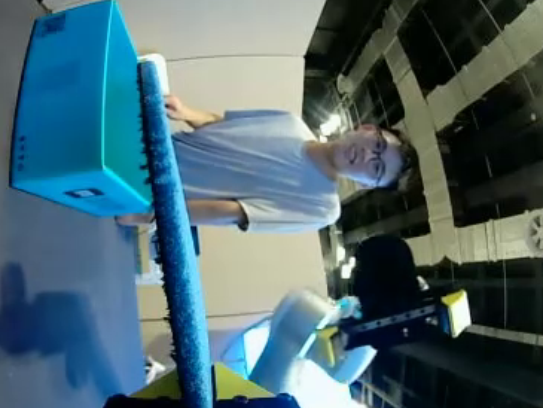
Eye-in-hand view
The picture puts the spot at (94, 201) at a depth of 1.6 feet.
The z-distance from the camera to the spot at (57, 233) is 1.4 feet.
Depth-wise, of the spot at (259, 73) and the spot at (386, 6), the nearer is the spot at (259, 73).
Measured from the camera, the spot at (43, 334) is 1.1 feet away.
Seen from the camera, the spot at (365, 381) lies further off than the spot at (427, 119) by about 3.3 feet.
Between the spot at (57, 233) and the spot at (365, 381), the distance is 19.9 feet.
